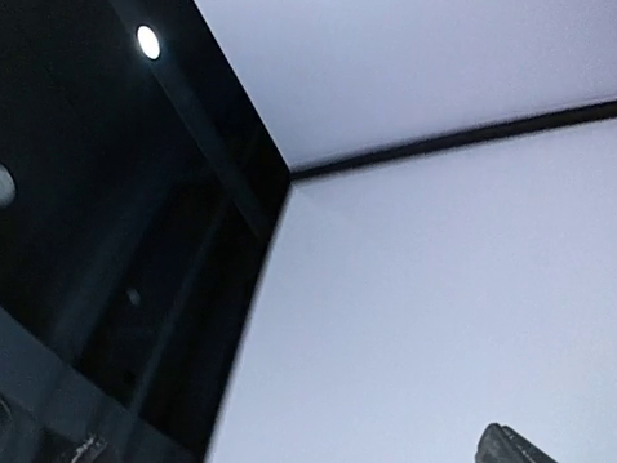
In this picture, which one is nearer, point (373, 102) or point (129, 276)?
point (373, 102)

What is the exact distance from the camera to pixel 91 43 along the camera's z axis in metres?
2.071

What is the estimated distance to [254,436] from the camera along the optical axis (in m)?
0.626

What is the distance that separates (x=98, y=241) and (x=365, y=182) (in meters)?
1.643

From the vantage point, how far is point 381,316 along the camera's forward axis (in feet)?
2.298

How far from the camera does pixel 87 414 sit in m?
1.697

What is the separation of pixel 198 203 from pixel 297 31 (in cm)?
187.7

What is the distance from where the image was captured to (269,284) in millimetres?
858

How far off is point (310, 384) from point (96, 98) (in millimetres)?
2075

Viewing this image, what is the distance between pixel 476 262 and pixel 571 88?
1.526 feet

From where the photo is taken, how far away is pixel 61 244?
192.8 cm

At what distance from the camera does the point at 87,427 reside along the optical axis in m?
1.668

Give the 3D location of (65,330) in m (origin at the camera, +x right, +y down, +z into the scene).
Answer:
(-1.123, 0.465, 1.809)

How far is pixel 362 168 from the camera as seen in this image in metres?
1.018

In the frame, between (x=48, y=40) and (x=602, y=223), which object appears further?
(x=48, y=40)

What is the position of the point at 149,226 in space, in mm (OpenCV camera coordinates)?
(-873, -27, 2326)

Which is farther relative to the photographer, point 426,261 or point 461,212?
point 461,212

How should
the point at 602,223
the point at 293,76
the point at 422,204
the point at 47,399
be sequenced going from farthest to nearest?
1. the point at 47,399
2. the point at 293,76
3. the point at 422,204
4. the point at 602,223

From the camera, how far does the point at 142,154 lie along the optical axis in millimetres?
2341

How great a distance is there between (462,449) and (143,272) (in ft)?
6.758

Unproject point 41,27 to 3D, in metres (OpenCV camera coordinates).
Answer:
(-1.377, -1.063, 1.847)

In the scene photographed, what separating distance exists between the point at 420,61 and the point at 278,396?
68.2cm

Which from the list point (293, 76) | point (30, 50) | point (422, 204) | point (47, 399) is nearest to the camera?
point (422, 204)
